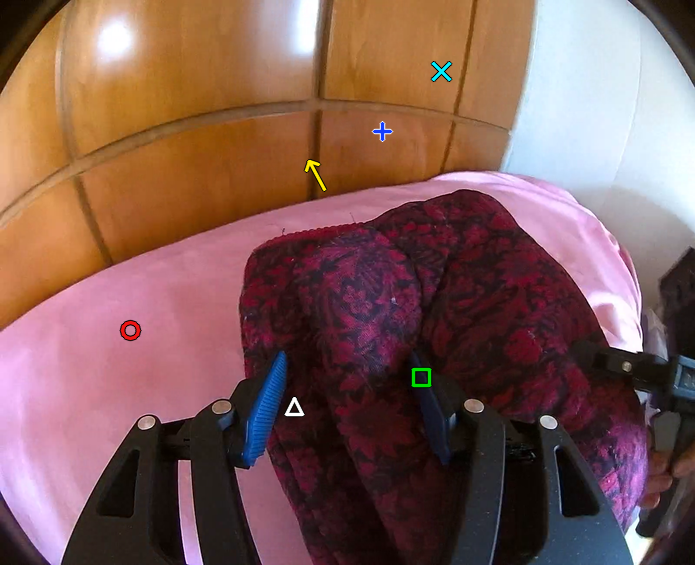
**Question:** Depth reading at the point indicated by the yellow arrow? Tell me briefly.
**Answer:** Approximately 43.3 cm.

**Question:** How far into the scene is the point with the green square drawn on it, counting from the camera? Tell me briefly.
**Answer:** Roughly 9.9 cm.

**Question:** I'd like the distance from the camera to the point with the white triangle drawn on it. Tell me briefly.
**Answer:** I'd estimate 12.1 cm.

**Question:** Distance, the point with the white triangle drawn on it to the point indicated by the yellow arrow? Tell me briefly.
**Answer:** That's roughly 42.4 cm.

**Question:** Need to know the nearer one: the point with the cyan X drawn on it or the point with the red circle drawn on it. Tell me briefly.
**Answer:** The point with the red circle drawn on it is the nearer one.

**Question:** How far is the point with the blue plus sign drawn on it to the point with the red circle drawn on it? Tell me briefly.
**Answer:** I'd say 53.1 cm.

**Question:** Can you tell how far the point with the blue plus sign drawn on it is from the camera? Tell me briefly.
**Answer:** Its depth is about 47.0 cm.

